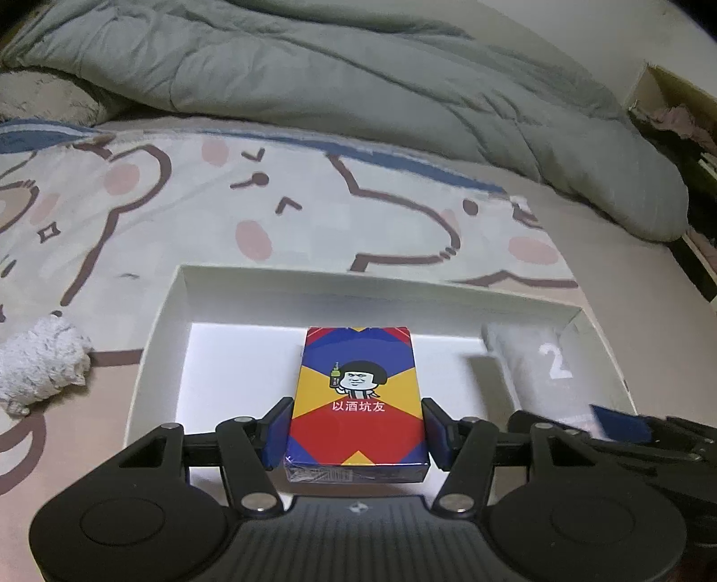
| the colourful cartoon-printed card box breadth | 5.4 cm. |
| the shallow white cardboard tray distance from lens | 14.6 cm. |
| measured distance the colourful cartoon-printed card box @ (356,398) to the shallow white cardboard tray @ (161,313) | 10.3 cm. |
